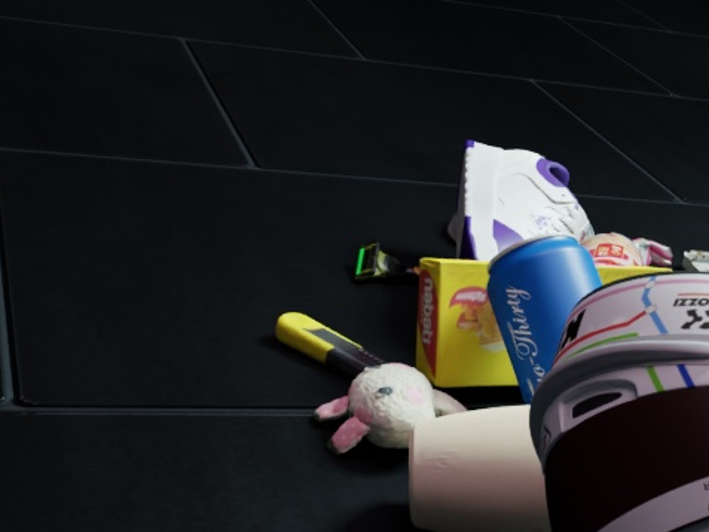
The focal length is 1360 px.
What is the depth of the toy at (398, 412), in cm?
91.7
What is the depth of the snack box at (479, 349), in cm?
103.6
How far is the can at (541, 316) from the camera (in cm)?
94.6
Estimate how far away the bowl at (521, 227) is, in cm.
131.9
